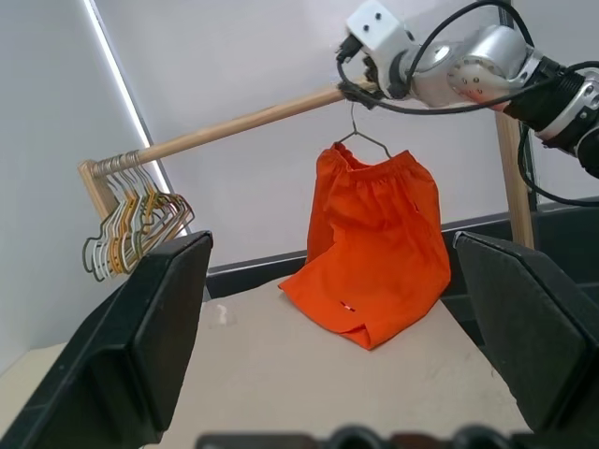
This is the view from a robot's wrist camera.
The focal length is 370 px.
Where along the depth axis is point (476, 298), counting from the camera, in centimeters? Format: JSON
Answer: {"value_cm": 9.7}
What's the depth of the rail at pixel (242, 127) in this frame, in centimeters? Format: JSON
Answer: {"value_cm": 70.3}
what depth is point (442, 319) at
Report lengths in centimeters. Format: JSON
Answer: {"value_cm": 46.5}
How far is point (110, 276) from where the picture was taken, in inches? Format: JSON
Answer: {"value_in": 24.3}
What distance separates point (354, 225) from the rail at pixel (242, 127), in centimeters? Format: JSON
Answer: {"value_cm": 28.3}
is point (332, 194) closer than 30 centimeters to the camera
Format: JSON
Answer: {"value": false}
